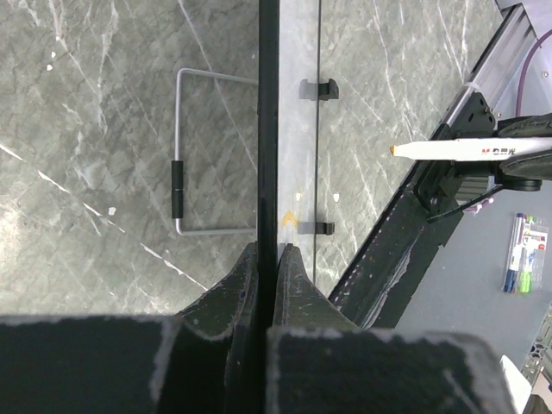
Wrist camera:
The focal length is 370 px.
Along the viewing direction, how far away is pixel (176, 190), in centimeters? 35.0 cm
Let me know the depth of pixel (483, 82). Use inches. 22.2 in
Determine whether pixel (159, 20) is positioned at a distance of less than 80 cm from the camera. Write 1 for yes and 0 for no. 1
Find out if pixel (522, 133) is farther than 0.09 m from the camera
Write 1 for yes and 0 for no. 1
